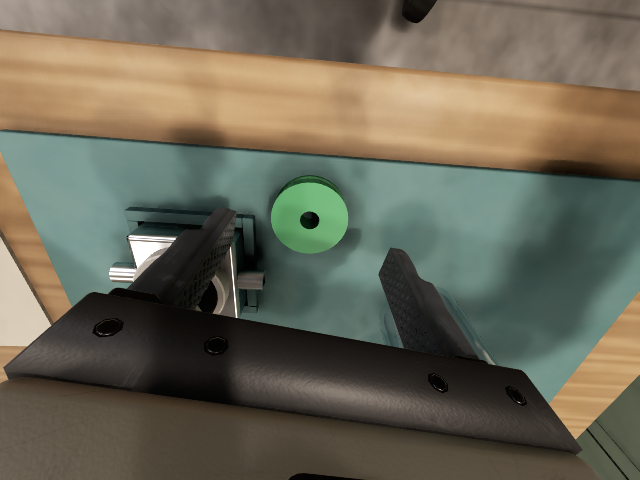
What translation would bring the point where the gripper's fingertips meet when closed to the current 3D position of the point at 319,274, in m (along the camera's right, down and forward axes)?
(0.004, 0.026, 0.072)

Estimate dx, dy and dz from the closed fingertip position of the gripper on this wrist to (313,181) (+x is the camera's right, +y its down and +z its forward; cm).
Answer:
(0.0, -4.0, 1.9)

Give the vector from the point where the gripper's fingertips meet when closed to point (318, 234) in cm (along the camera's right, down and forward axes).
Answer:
(0.3, -0.6, 3.4)

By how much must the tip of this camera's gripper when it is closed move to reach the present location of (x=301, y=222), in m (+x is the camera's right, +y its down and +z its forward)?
(-0.008, -0.015, 0.033)

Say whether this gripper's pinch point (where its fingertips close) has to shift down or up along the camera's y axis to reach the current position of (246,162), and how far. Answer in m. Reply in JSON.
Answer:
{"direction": "up", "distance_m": 0.054}

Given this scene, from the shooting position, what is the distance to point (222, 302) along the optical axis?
188 mm

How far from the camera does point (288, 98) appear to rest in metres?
0.173

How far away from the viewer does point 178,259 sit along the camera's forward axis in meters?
0.095

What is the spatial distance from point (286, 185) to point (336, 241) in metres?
0.052

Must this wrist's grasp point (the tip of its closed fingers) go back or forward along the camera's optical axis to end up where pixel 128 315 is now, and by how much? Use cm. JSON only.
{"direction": "back", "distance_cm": 9.7}

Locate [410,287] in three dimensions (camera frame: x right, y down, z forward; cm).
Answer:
(4.1, 2.1, 12.1)

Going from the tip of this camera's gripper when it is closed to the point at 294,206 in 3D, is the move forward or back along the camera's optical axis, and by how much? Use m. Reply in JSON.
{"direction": "forward", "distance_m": 0.024}

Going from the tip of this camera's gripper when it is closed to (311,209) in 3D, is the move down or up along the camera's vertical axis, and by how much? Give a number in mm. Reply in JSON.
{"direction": "up", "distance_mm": 23}

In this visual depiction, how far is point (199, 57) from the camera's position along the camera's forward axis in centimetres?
16.3

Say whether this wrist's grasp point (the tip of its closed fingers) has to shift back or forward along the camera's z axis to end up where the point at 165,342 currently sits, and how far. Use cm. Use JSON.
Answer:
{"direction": "back", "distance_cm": 10.0}

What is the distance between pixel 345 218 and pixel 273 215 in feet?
0.158

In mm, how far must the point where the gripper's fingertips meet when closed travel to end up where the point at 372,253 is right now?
78

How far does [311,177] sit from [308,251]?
5.2cm

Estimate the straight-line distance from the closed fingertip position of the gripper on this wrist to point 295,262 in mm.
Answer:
69

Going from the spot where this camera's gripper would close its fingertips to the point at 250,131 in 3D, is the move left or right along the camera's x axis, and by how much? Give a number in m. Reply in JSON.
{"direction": "left", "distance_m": 0.043}
